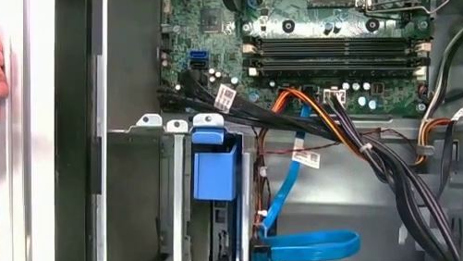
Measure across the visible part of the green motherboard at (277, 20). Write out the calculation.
Actual size: about 24.3 cm
Edge pixels: (163, 20), (430, 20)
Size in pixels = 430 - 163 = 267 px
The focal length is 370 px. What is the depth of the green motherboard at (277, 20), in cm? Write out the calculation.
Depth = focal length * actual size / size in pixels = 370 * 24.3 / 267 = 33.7 cm
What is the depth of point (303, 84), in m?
0.331
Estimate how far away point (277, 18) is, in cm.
33.8
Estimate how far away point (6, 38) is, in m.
0.390
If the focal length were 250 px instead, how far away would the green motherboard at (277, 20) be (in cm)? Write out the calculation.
Depth = focal length * actual size / size in pixels = 250 * 24.3 / 267 = 22.8 cm
